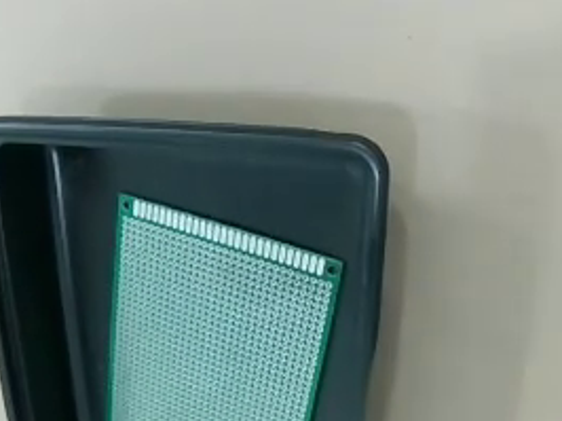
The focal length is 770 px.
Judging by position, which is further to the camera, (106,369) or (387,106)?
(106,369)

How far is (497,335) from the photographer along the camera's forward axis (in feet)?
0.703

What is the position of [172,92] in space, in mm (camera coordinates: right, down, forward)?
(-34, -37, 237)

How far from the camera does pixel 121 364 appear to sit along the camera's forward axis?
0.273 m

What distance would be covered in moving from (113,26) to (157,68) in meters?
0.021

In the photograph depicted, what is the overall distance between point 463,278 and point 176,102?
0.102 m

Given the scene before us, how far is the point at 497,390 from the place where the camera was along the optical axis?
218 millimetres

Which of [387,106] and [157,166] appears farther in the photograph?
[157,166]

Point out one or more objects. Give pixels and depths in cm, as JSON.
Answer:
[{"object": "board", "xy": [222, 362], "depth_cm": 25.4}]

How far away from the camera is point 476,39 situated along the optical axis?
196 millimetres

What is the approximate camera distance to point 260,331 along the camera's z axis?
0.244m

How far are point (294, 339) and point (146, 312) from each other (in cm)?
5.6

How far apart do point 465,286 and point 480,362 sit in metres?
0.024

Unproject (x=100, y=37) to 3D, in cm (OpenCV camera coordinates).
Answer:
(-5.8, -5.7, 24.1)

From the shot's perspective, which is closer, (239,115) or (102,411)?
(239,115)

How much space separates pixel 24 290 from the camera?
255 millimetres

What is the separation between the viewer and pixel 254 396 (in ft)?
0.828

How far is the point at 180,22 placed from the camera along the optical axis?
22.9 centimetres
